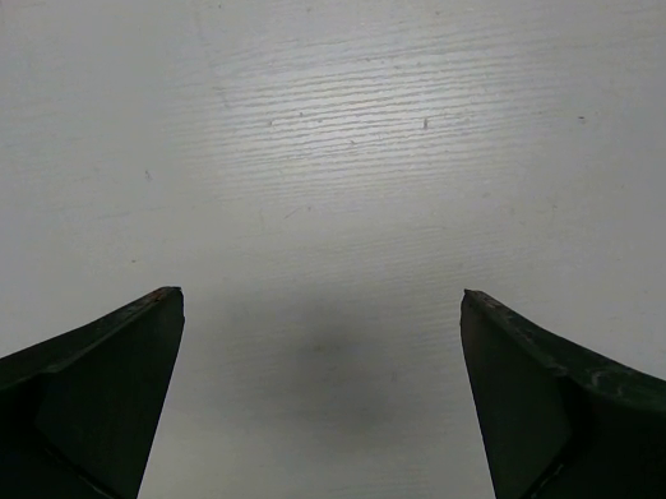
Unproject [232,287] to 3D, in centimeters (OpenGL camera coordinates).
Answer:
(-6.0, -2.3, -30.2)

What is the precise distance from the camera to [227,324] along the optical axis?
11.99 inches

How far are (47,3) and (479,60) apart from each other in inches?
9.94

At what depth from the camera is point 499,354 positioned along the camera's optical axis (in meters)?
0.114

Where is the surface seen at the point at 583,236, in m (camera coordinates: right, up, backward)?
(0.147, 0.007, -0.292)

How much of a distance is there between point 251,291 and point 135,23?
170 millimetres

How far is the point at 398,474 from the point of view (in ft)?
1.019

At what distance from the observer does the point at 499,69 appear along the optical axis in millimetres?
284

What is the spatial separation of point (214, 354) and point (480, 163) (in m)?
0.195

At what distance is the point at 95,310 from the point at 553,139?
0.957 feet

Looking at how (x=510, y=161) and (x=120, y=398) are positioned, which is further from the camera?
(x=510, y=161)

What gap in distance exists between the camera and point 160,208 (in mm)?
299

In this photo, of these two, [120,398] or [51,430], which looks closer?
[51,430]

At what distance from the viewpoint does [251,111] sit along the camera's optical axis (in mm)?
291

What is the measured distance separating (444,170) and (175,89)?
0.538ft

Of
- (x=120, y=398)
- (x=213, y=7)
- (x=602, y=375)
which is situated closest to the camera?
(x=602, y=375)

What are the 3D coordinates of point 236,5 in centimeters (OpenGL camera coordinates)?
(-5.5, 14.0, -28.5)

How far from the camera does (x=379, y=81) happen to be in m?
0.287

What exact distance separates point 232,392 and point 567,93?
266 mm

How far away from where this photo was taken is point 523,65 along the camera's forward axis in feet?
0.929

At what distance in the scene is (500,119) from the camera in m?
0.287

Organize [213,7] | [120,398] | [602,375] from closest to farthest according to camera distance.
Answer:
[602,375] → [120,398] → [213,7]

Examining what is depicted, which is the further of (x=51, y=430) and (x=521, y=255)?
(x=521, y=255)
